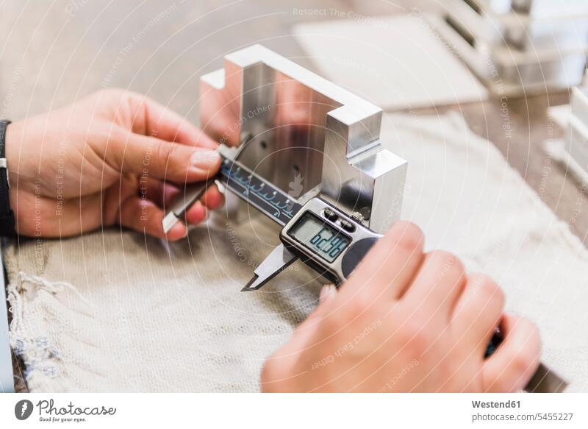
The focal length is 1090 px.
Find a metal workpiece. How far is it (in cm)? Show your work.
Pixel: (303, 133)
Edges: (210, 73), (401, 201)
Span in the image = sqrt((401 - 210)^2 + (201 - 73)^2) = 230 px
Actual span ≈ 12.3 cm
Depth = focal length * actual span / span in the image = 1090 * 12.3 / 230 = 58.3 cm
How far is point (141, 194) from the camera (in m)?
0.636
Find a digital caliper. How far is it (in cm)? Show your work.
Pixel: (309, 236)
Edges: (186, 186), (565, 383)
Span in the image = sqrt((565 - 186)^2 + (383 - 186)^2) = 427 px
Actual span ≈ 21.1 cm
Depth = focal length * actual span / span in the image = 1090 * 21.1 / 427 = 53.9 cm
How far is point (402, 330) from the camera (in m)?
0.504
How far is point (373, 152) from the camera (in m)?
0.554
